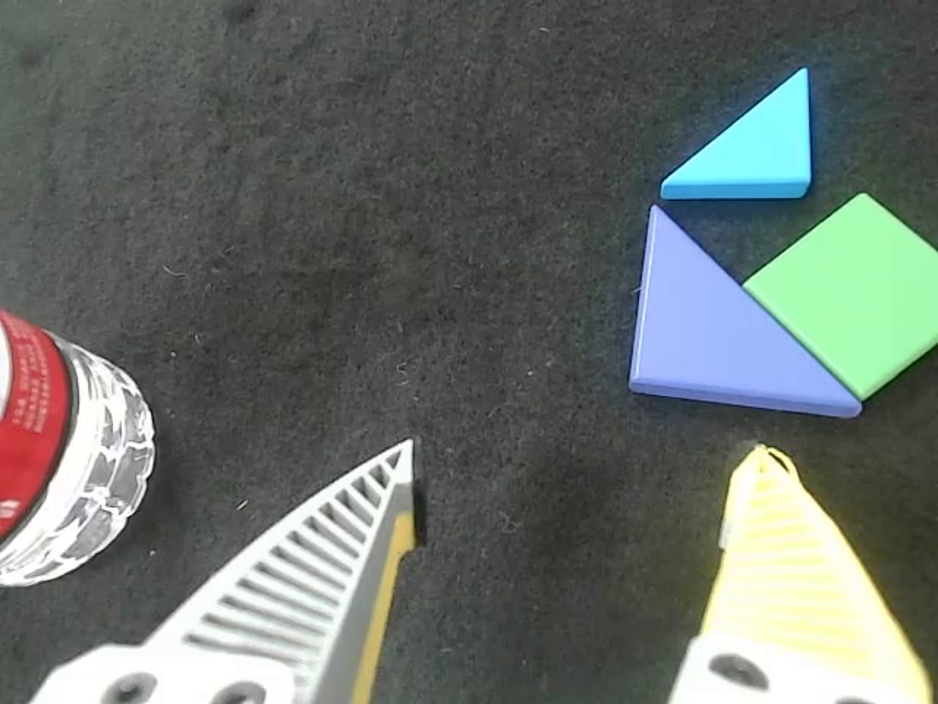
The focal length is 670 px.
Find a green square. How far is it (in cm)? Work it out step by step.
Pixel: (850, 294)
Endpoints: (804, 235), (926, 352)
Apparent size = sqrt((926 - 804)^2 + (352 - 235)^2) = 169 px
Actual size: about 3.4 cm
Depth = focal length * actual size / apparent size = 670 * 3.4 / 169 = 13.5 cm
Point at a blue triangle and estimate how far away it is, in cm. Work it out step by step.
Pixel: (748, 147)
Endpoints: (728, 126), (787, 199)
Apparent size = sqrt((787 - 728)^2 + (199 - 126)^2) = 94 px
Actual size: about 2.3 cm
Depth = focal length * actual size / apparent size = 670 * 2.3 / 94 = 16.4 cm
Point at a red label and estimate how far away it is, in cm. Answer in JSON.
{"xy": [59, 456], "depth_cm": 14.0}
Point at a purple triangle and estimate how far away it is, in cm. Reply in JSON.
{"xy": [711, 345], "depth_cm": 14.6}
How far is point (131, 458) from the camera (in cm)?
16.0
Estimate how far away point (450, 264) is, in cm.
17.9
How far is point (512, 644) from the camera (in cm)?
14.4
